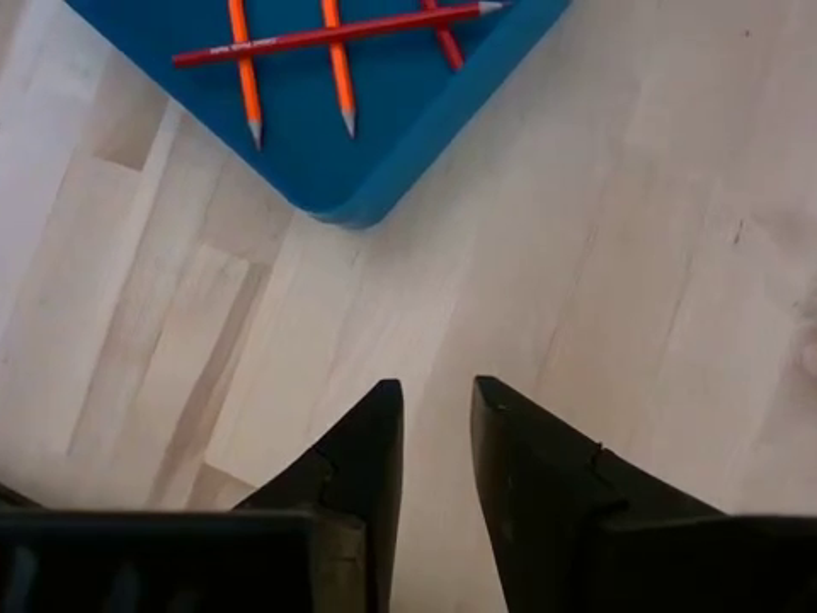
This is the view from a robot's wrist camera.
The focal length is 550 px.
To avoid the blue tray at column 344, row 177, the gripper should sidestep right.
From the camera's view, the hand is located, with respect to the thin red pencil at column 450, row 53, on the left.
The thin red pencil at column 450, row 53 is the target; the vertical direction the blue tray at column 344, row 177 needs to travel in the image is up.
